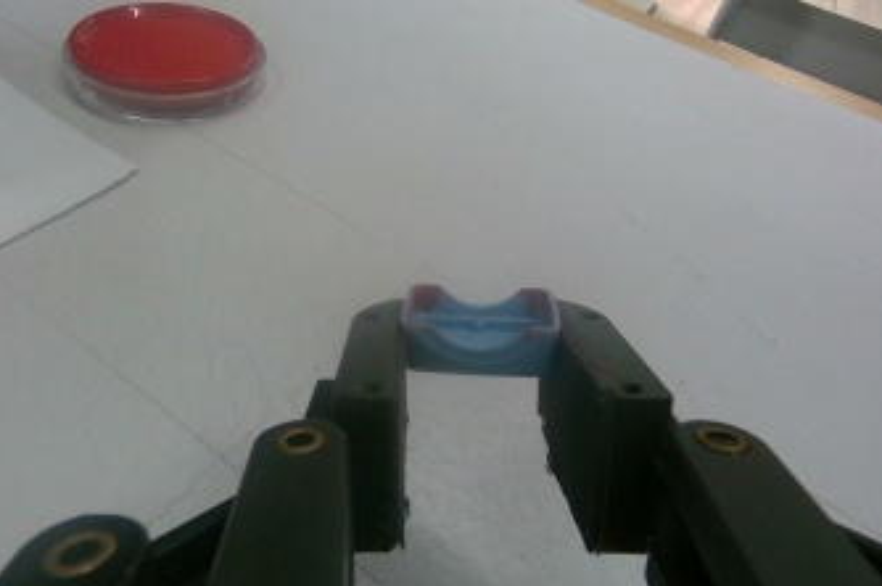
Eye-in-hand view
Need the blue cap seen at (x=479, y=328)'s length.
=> Approximately 2.2 centimetres.
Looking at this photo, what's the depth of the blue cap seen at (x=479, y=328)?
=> Maybe 8.3 centimetres.
